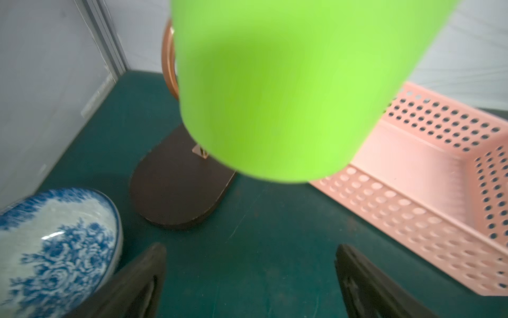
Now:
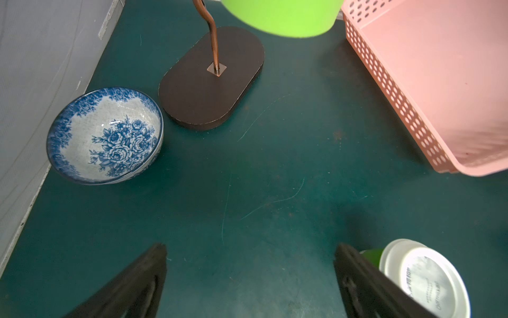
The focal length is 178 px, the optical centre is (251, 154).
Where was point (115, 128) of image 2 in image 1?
[61, 236]
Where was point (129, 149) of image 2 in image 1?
[75, 267]
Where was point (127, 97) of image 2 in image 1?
[81, 198]
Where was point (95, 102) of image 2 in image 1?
[36, 207]
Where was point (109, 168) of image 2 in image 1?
[32, 307]
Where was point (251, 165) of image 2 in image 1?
[244, 280]
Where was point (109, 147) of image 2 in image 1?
[45, 267]
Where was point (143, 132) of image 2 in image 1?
[99, 240]
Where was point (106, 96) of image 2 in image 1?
[53, 199]
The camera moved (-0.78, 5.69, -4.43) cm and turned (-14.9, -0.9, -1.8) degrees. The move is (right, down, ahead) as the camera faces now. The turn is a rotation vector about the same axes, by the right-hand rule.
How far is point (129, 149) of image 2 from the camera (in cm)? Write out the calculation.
In image 1: (75, 267)
Lens distortion: small, but non-square pixels can throw off triangulation
Estimated depth ≈ 24.2 cm
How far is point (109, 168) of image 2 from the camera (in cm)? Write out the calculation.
In image 1: (32, 307)
Lens distortion: small, but non-square pixels can throw off triangulation
Estimated depth ≈ 22.3 cm
